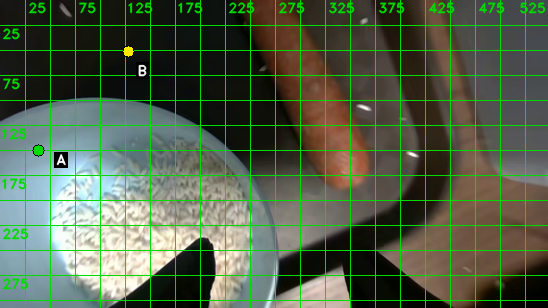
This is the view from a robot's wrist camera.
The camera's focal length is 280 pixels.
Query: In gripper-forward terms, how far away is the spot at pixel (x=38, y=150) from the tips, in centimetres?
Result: 3.0
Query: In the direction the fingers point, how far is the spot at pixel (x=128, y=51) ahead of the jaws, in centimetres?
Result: 6.7
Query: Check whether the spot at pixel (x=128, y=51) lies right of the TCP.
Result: no
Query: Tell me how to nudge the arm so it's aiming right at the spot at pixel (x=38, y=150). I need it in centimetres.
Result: left: 9.5 and up: 2.5
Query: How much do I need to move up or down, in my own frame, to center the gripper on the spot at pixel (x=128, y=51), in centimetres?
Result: up: 5.8
